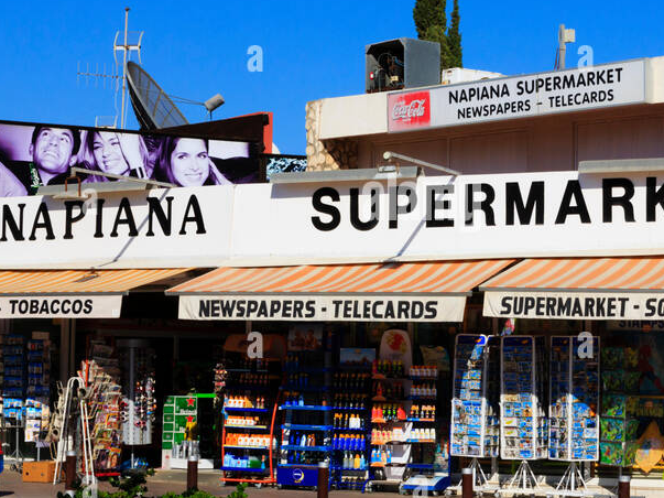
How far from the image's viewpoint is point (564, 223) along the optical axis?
21.3 m

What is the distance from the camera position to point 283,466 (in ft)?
74.8

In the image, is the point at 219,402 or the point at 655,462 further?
the point at 219,402

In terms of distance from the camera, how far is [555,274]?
20262 mm

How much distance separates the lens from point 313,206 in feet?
77.6

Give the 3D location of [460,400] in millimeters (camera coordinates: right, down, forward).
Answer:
(1838, 2161, 21515)

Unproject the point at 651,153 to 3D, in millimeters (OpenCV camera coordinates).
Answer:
(5208, -1556, 24443)

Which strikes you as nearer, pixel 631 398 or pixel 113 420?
pixel 631 398

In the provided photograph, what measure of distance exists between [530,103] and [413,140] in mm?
3226

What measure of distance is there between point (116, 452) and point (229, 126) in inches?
788

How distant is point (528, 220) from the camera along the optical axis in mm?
21607

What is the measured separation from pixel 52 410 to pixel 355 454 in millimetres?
6366

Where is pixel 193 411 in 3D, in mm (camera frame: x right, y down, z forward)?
(-2310, 2712, 25438)

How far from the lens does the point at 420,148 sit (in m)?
28.1

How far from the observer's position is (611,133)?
2509 centimetres

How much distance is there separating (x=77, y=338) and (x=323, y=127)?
6278mm

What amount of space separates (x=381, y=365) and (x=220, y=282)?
279cm

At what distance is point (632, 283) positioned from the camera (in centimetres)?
1927

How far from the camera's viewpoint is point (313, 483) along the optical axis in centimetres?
2267

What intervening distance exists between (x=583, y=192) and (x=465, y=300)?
8.69 feet

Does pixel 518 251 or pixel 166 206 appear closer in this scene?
pixel 518 251
